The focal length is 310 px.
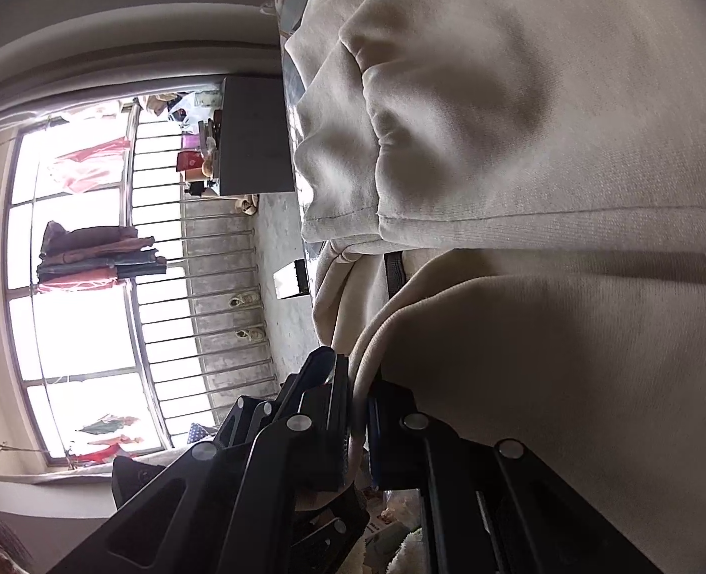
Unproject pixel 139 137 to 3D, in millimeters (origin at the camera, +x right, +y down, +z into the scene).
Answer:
(-1804, -1261, 1920)

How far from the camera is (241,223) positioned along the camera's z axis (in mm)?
2371

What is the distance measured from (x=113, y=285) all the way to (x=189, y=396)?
3.419ft

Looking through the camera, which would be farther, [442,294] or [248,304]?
[248,304]

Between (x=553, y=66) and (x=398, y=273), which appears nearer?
(x=553, y=66)

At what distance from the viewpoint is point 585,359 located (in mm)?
68

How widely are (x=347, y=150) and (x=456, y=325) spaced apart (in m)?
0.084

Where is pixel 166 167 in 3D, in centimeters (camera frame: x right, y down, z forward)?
(-151.7, -97.3, 205.4)

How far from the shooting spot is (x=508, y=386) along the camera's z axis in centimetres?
9.0

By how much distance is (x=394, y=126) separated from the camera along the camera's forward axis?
3.78 inches

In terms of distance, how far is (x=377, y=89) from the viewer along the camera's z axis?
0.322ft

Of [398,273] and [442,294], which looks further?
[398,273]

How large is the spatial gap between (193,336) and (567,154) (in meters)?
2.481

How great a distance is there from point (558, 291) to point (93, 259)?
7.040ft

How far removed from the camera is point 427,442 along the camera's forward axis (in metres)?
0.068

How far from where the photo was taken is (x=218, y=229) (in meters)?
2.275

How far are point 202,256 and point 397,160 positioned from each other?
243.1 cm

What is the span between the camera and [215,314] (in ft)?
7.353

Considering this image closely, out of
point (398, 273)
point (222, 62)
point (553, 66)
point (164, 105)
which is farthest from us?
point (164, 105)

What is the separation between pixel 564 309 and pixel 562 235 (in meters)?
0.022

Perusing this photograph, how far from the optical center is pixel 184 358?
209.4 centimetres

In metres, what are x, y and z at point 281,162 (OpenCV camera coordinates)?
(-0.349, -0.606, 1.393)

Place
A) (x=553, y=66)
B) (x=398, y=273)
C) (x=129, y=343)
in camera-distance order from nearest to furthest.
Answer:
1. (x=553, y=66)
2. (x=398, y=273)
3. (x=129, y=343)
